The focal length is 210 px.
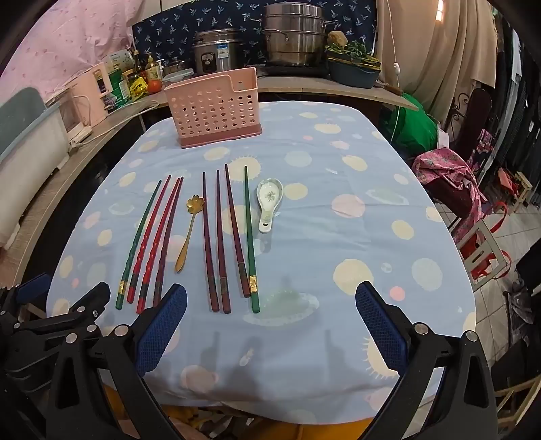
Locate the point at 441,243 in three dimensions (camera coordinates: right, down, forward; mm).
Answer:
(243, 23, 227)

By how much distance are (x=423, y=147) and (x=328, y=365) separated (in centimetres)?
102.7

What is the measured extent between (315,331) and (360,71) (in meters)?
0.851

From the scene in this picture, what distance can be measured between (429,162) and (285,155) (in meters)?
0.817

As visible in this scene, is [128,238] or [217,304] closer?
[217,304]

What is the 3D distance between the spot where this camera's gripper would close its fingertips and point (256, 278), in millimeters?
89

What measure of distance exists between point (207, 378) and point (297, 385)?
84 millimetres

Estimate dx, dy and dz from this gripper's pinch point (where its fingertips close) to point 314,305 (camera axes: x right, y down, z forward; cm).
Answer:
(4.2, 4.1, 6.8)

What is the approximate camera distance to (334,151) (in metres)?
0.362

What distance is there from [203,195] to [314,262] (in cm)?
18.9

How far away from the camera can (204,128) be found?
0.383 m

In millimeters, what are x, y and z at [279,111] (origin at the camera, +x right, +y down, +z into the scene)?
(19, -311, 503)

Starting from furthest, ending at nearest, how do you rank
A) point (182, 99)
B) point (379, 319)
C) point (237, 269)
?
point (182, 99) → point (237, 269) → point (379, 319)

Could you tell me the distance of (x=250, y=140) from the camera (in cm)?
40.0

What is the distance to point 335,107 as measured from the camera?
1.763 ft

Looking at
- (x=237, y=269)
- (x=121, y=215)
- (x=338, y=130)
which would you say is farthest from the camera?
(x=338, y=130)

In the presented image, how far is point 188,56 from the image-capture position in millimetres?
864

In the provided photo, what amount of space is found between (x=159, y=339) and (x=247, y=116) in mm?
415

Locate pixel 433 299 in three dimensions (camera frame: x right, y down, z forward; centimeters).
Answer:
(19.0, 8.5, 18.2)

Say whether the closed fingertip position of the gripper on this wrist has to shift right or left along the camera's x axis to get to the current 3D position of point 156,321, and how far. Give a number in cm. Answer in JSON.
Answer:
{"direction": "left", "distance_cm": 5.1}

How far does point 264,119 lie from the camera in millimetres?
470

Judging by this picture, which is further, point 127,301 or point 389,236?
point 389,236

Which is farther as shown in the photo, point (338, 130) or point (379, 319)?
point (338, 130)

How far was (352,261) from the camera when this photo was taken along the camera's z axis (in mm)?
224

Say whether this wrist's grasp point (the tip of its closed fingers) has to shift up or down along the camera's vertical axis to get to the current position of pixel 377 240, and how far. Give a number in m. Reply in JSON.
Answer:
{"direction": "up", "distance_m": 0.021}

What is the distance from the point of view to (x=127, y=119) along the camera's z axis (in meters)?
0.444

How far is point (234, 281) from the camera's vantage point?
0.218 metres
